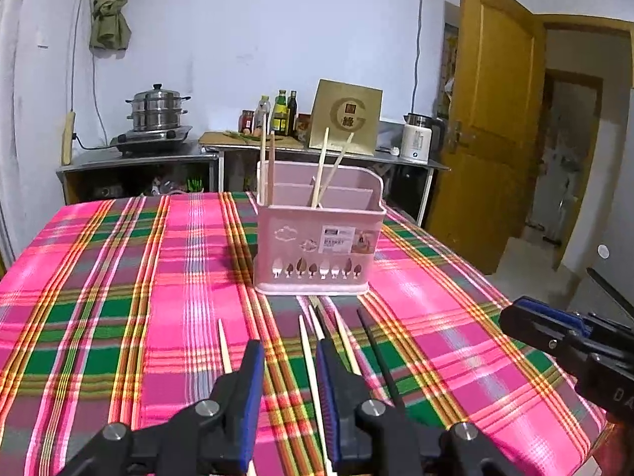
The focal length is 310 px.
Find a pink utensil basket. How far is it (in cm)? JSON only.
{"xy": [310, 251], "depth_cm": 34.4}
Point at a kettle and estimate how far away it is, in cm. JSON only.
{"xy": [416, 140], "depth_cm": 124.9}
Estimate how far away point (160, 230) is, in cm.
48.8
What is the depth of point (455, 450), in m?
0.06
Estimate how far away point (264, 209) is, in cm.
31.5
